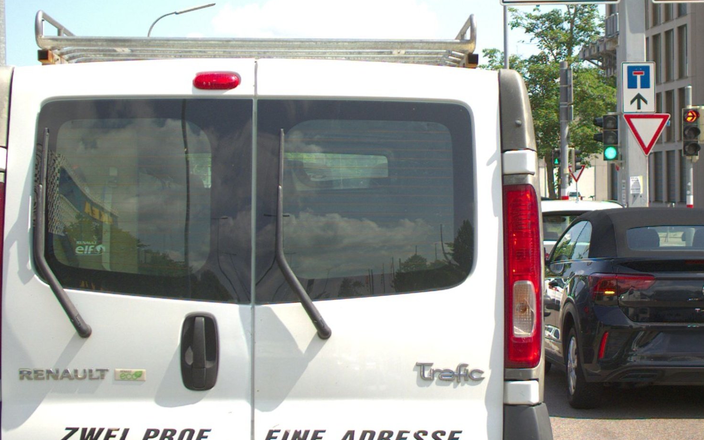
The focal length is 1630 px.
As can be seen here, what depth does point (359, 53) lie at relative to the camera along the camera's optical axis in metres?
5.09

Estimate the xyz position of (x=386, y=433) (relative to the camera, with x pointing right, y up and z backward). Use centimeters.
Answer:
(10, -64, -490)

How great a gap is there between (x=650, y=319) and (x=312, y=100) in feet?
23.0

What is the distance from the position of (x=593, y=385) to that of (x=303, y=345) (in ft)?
24.1

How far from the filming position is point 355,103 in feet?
16.2

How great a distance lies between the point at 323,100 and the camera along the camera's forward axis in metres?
4.97

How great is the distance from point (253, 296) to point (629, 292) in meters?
7.20

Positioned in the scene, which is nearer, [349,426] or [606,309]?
[349,426]

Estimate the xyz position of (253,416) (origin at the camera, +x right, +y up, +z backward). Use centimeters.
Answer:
(-30, -59, -488)

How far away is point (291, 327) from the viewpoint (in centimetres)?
485

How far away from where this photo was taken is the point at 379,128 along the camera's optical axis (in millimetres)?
4910

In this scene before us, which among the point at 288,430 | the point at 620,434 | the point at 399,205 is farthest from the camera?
the point at 620,434

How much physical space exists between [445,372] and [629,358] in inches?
272

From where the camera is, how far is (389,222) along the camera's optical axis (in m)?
7.09

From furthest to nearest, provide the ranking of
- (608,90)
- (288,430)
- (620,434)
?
1. (608,90)
2. (620,434)
3. (288,430)

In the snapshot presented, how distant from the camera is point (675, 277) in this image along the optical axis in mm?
11551

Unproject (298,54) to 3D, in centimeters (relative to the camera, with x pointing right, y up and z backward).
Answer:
(-17, 52, -511)

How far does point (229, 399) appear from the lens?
483 centimetres

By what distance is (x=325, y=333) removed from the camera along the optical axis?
485 cm

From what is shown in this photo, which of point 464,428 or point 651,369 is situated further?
point 651,369

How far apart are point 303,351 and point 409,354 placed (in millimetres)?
328

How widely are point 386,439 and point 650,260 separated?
7153 mm

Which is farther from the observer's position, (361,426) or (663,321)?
(663,321)
